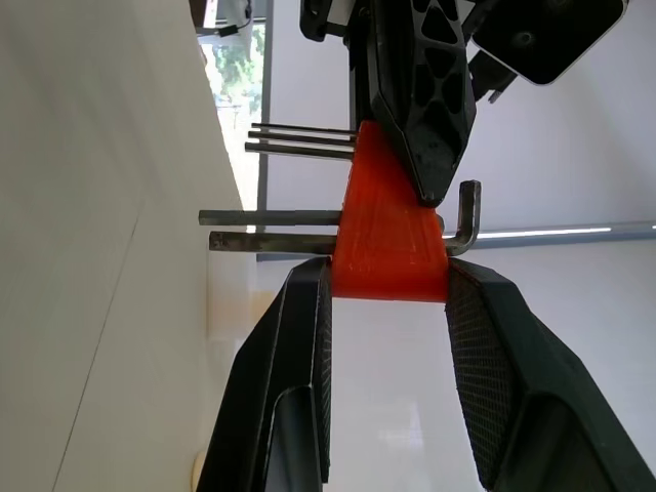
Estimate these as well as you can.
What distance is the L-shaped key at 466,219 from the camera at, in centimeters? Somewhere near 10.6 centimeters.
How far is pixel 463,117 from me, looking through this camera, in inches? 4.0 inches, roughly.
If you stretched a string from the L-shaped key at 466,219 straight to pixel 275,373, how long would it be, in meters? roughly 0.068 meters
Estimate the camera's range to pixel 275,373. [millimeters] 62 millimeters, roughly.
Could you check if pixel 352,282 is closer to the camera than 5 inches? Yes.
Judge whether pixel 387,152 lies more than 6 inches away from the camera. No.
